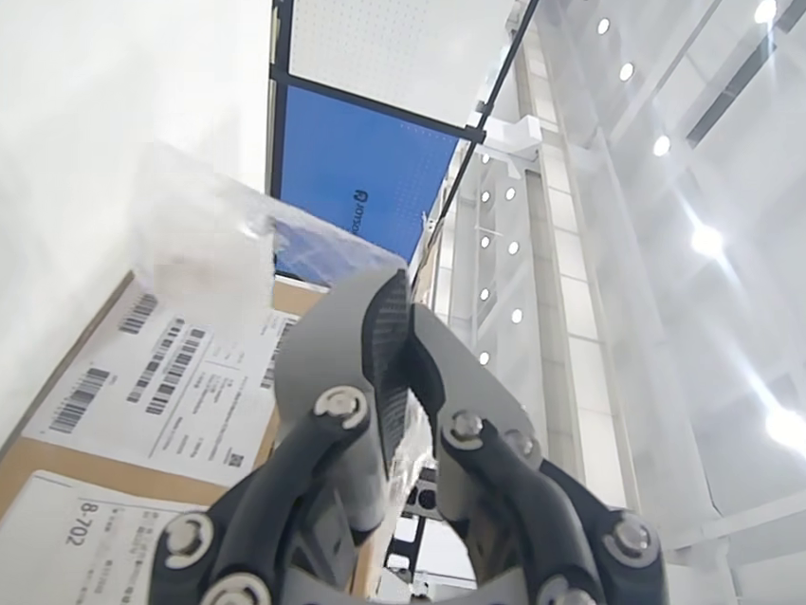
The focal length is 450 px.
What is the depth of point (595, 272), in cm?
629.9
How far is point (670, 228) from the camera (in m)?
5.33
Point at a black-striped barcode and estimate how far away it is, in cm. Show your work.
Location: (74, 408)
Opposite edges: (59, 431), (99, 369)
Size in pixels = √((99 − 59)² + (431 − 369)²) = 74 px
Actual size ≈ 3.0 cm
Distance from the camera = focal length × actual size ÷ size in pixels = 450 × 3.0 ÷ 74 = 18.2 cm
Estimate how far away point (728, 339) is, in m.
4.56
